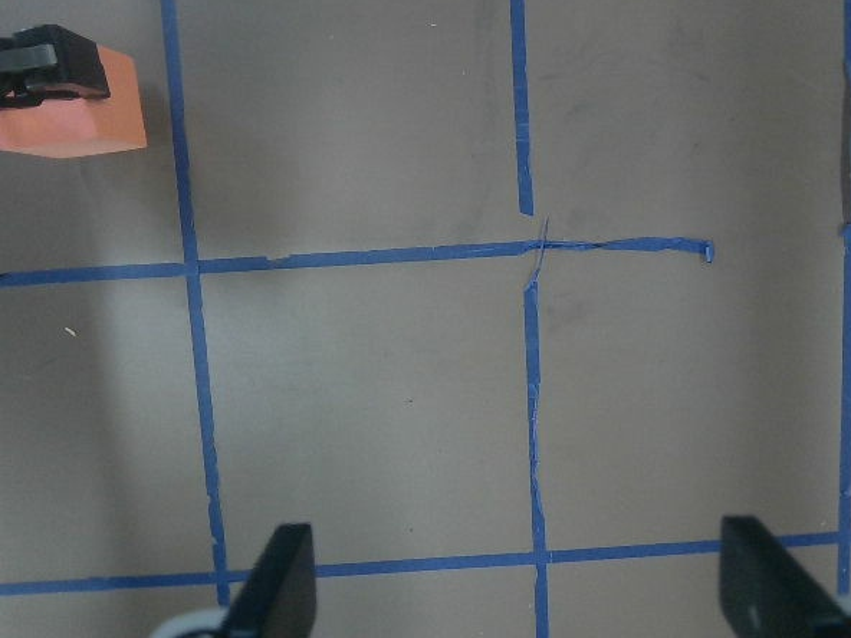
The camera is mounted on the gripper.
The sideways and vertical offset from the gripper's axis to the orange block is twenty-six centimetres left and thirteen centimetres up.
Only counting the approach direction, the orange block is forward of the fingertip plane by twenty-six centimetres.
